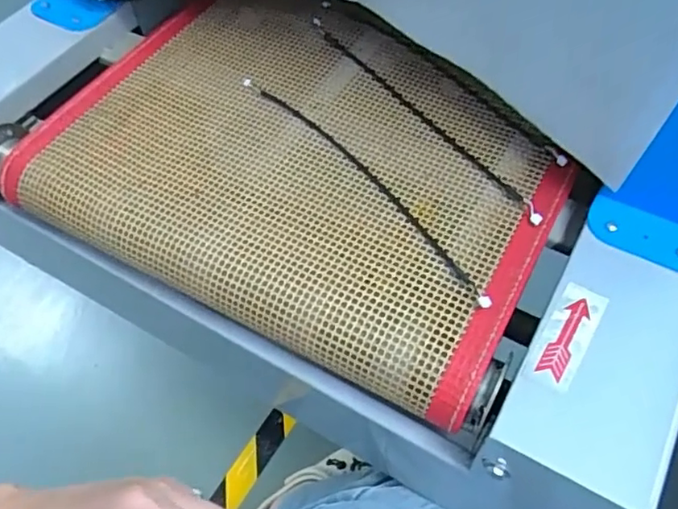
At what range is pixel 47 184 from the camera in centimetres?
45.9

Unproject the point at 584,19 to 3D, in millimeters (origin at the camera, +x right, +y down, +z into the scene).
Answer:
(211, -201, 505)

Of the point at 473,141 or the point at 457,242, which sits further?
the point at 473,141

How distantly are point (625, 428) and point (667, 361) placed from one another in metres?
0.049

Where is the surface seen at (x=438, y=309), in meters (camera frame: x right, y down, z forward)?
(0.063, 0.035, 0.372)

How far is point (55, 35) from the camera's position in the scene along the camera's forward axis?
541 millimetres

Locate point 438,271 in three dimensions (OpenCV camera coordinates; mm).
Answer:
(66, 11, 388)

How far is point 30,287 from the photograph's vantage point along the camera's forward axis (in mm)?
1153

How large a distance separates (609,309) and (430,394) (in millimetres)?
119

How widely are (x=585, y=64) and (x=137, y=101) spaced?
1.334 ft

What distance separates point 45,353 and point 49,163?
2.331ft

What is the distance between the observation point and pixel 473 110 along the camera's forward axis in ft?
1.560

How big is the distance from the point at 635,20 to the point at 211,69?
36.7cm

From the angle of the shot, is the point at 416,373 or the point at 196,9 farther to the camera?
the point at 196,9

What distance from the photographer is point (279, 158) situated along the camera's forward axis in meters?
0.461

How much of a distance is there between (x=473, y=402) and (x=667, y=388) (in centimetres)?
10.6

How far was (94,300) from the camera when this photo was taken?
101.1cm

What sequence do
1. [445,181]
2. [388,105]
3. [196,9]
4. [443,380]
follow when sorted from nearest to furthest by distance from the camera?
[443,380] < [445,181] < [388,105] < [196,9]

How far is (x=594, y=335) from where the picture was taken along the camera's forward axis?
346 mm

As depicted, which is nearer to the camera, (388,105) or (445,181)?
(445,181)

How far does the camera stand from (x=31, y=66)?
503 millimetres

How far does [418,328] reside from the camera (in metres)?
0.364

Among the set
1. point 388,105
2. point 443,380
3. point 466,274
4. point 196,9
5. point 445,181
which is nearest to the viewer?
point 443,380
